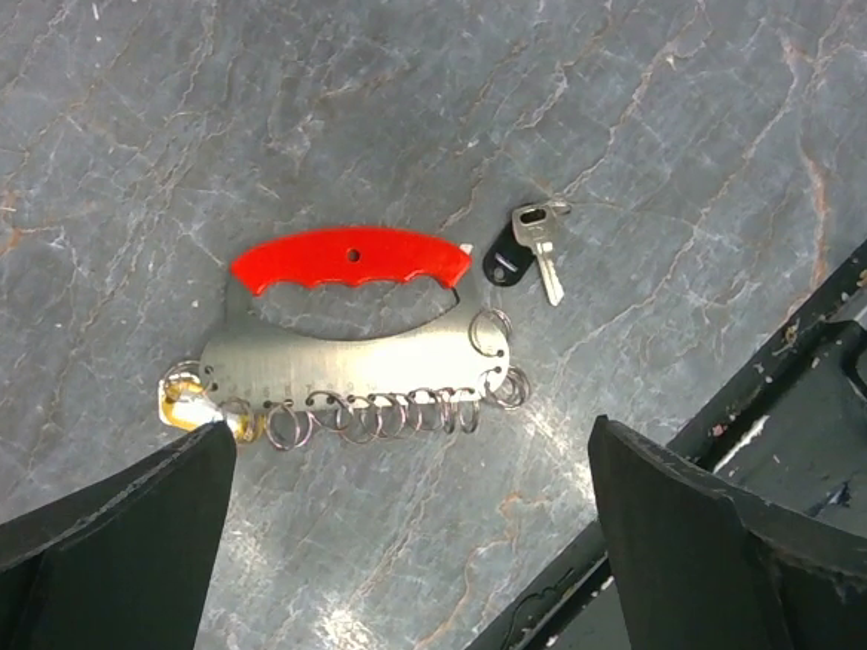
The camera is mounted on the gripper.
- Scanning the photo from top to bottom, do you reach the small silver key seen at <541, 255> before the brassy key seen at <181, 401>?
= yes
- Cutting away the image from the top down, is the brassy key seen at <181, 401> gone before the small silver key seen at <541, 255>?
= no
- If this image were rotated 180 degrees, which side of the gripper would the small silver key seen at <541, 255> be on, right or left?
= left
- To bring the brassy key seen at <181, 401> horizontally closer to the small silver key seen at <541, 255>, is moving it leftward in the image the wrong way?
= yes
